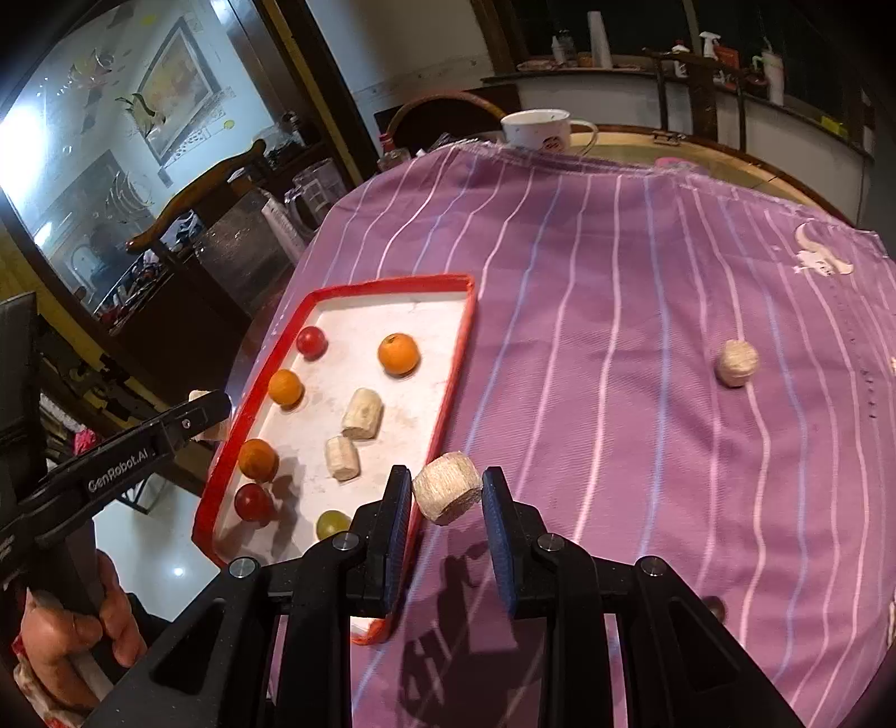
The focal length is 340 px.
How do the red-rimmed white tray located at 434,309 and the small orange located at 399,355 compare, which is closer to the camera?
The small orange
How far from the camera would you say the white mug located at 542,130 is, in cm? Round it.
36 cm
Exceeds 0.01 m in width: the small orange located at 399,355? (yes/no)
Yes
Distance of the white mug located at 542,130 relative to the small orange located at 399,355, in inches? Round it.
15 in
